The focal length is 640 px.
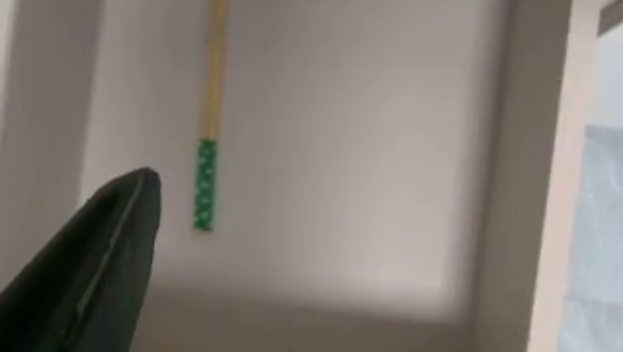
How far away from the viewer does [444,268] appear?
0.495m

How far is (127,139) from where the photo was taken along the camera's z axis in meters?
0.498

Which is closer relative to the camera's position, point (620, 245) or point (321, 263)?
point (321, 263)

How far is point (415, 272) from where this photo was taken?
496mm

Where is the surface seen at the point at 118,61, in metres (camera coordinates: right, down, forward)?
(-0.144, -0.085, 0.495)

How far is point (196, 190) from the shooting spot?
500mm

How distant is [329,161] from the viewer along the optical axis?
1.631 ft

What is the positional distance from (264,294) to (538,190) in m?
0.225

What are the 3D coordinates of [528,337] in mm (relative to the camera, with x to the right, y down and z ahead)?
(129, 96, 368)

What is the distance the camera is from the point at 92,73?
1.614 feet

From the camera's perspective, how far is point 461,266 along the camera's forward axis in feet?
1.619

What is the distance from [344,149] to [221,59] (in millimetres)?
115

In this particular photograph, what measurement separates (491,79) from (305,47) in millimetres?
144

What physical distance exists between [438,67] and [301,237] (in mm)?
168

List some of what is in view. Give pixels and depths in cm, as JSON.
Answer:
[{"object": "chopsticks", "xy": [211, 73], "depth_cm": 49.6}]

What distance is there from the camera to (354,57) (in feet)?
1.617

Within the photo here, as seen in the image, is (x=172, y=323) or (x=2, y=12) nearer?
(x=2, y=12)
